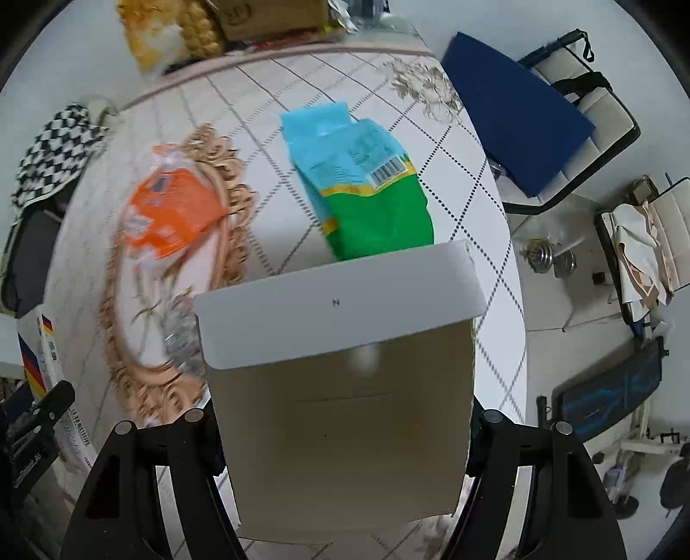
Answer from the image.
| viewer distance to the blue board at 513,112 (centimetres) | 44.4 |
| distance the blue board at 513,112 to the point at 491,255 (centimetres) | 55.5 |
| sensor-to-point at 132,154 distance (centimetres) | 28.2 |
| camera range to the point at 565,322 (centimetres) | 93.0 |
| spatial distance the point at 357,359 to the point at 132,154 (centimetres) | 46.5 |
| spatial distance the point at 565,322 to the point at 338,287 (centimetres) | 138.6 |
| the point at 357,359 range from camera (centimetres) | 6.7 |
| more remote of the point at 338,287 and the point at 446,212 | point at 446,212 |
